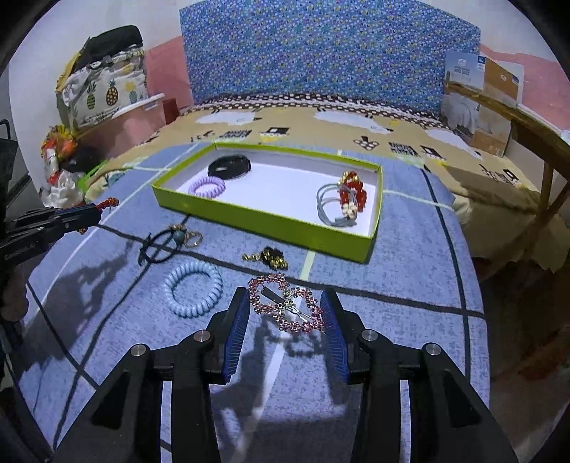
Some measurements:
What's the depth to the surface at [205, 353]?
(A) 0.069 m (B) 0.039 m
A

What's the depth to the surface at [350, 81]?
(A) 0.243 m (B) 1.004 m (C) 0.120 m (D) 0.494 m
B

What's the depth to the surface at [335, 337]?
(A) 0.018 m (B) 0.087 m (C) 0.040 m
B

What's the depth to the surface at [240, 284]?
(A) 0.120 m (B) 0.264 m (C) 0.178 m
C

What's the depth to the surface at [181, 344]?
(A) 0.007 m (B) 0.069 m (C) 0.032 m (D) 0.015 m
B

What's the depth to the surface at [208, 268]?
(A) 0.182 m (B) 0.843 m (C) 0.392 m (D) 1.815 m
A

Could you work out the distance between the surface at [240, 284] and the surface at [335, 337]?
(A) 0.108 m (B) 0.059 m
A

